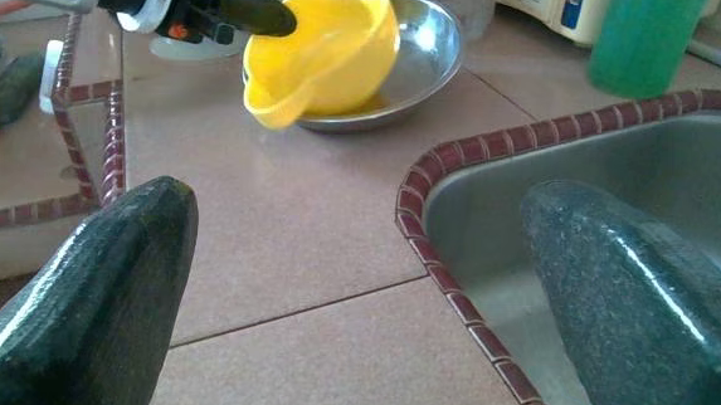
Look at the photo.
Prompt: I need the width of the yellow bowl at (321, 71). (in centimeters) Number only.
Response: 11.7

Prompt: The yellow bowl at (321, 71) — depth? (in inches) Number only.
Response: 12.7

